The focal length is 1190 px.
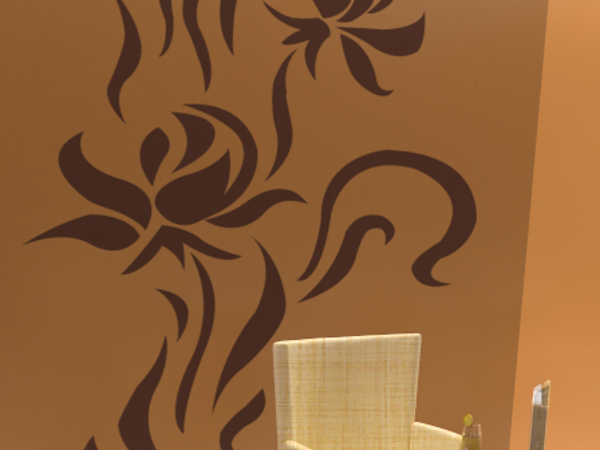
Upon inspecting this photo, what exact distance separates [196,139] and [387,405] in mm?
1277

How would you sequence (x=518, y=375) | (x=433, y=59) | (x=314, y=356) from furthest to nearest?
(x=518, y=375) > (x=433, y=59) > (x=314, y=356)

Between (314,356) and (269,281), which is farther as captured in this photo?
(269,281)

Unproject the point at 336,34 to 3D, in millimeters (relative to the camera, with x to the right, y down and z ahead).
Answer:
(156, -798, 4996)

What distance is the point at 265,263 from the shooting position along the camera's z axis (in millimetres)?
4922

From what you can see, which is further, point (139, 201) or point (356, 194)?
point (356, 194)

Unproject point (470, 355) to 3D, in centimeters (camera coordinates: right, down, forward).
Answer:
(80, 61, 551)

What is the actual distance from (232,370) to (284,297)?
0.37 m

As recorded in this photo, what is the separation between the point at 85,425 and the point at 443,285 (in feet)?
5.68

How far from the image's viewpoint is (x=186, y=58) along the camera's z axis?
467 centimetres

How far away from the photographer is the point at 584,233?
581 centimetres

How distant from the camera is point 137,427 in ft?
15.4

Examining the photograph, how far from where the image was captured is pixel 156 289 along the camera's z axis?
4.69 metres

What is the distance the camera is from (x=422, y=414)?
5.40 metres

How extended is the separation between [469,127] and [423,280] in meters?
0.73

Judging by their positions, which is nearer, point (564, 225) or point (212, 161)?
point (212, 161)

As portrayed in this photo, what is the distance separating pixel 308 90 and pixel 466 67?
2.74 feet

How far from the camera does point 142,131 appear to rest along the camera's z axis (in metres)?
4.61

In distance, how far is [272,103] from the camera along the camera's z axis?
16.0 feet

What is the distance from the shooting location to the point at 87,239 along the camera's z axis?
4.54m

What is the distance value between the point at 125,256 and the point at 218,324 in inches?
19.3

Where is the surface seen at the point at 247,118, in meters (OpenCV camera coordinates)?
(-0.21, -0.43, 4.82)

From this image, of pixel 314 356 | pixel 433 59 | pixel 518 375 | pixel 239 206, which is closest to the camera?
pixel 314 356
